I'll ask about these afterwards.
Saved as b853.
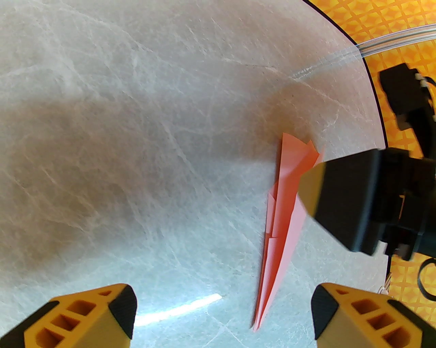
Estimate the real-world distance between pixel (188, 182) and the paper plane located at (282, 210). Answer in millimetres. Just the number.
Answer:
100
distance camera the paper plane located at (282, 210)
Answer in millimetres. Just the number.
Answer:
212
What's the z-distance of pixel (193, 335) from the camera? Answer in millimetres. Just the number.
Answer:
154
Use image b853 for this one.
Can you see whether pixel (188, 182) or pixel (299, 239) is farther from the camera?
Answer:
pixel (299, 239)
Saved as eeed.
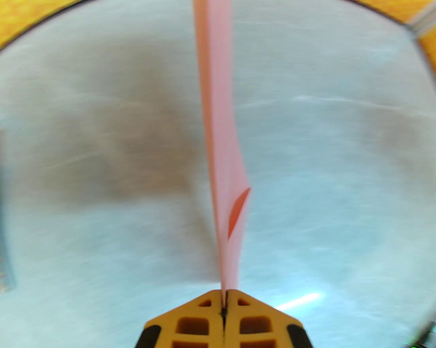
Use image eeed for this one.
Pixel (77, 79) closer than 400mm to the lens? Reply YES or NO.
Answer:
YES
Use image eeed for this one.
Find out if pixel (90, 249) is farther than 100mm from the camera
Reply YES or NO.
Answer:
YES
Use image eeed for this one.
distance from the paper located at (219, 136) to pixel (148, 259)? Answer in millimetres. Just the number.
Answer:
135
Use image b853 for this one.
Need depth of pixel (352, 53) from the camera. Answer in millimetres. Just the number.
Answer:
421
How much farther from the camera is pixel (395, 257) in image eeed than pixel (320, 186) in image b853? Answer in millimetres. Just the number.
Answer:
93
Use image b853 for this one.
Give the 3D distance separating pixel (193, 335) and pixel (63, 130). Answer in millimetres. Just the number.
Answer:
179
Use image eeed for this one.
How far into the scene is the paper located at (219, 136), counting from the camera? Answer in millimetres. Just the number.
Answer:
220
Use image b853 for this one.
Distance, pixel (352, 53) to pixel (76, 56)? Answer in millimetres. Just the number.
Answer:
586
